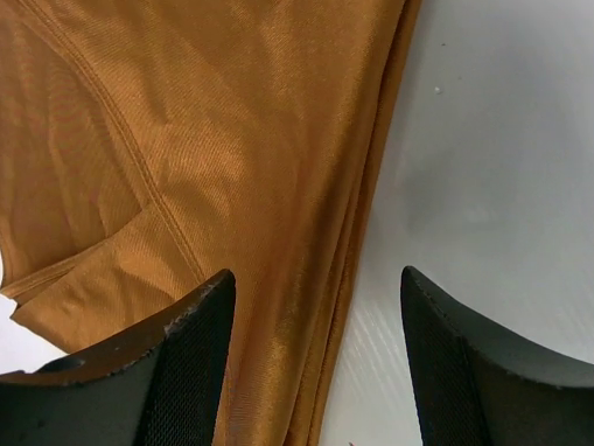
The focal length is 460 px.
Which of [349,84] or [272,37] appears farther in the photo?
[272,37]

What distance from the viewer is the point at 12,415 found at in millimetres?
48

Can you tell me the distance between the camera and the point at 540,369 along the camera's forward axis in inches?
2.79

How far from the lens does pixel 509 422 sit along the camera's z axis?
0.207ft

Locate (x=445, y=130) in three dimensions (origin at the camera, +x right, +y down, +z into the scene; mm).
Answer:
(47, -29, 143)

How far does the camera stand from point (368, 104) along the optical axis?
0.467ft

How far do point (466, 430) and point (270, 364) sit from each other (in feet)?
0.306

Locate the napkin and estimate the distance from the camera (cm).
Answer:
[209, 133], 19.3 cm

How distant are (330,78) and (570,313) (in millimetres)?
104

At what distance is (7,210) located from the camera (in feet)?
0.989

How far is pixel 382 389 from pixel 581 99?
12.0cm

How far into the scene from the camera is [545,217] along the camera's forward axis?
0.430 feet

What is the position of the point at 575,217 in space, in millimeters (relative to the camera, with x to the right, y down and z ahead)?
(80, -1, 127)

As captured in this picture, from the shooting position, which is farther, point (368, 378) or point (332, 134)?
point (368, 378)

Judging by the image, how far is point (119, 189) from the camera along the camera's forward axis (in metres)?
0.236

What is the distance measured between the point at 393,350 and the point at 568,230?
0.074m

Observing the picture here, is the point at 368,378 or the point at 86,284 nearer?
the point at 368,378

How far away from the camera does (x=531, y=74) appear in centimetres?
12.6
